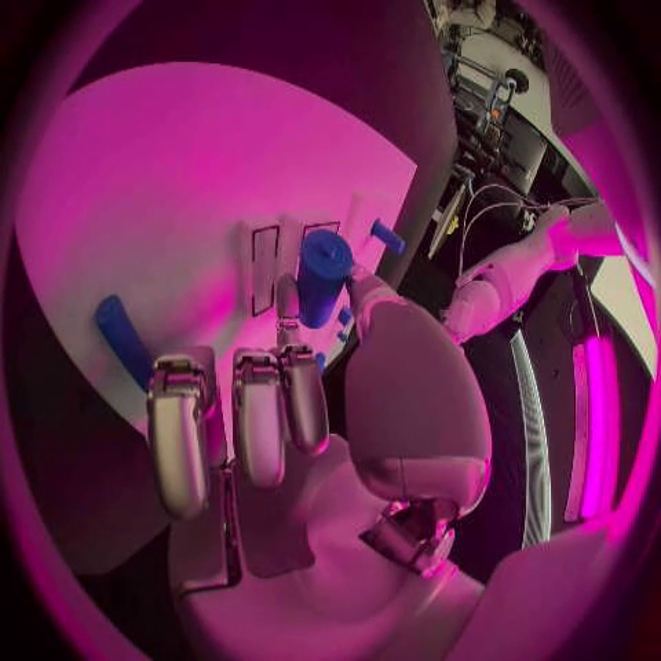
How far away does the point at [284, 211] sit from the point where this was shot? Answer in a sentence.
Answer: The point at [284, 211] has a depth from the camera of 4.5 inches.
What depth does the camera see the point at [189, 156] at? Answer in a sentence.
Answer: Looking through the camera, the point at [189, 156] is about 2.1 inches away.
Depth to the point at [277, 221], please. Answer in a sentence.
Answer: The camera is separated from the point at [277, 221] by 4.0 inches.
